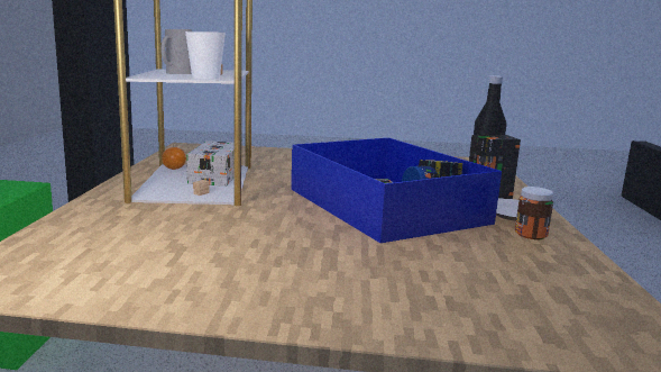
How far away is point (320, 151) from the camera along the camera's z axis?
1.403m

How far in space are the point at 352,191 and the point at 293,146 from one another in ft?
0.945

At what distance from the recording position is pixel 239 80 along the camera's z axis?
1.158 meters

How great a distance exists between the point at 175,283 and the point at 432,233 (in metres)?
0.542

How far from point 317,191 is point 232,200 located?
202 mm

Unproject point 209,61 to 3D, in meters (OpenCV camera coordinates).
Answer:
(-0.276, -0.284, 1.181)

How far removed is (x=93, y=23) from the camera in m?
2.332

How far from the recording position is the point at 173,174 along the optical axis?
1.454 metres

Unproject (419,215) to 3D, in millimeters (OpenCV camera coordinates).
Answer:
(174, 58, 1094)

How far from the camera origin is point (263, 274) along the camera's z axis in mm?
893

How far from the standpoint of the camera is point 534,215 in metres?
1.114

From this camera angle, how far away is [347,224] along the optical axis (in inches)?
45.62

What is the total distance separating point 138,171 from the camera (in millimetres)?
1494

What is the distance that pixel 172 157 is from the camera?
4.834ft

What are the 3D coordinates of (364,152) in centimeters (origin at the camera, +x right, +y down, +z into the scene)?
(8.9, -9.3, 147.4)
